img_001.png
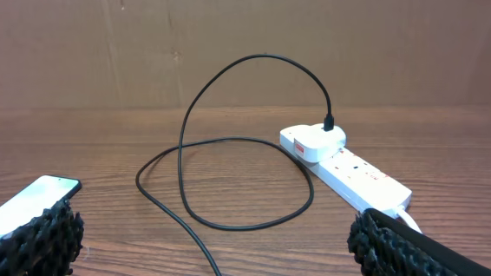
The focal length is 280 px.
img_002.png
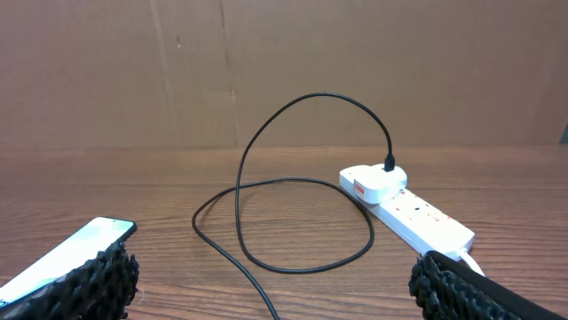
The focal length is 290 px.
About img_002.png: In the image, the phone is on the left.
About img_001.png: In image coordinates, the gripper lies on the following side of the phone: right.
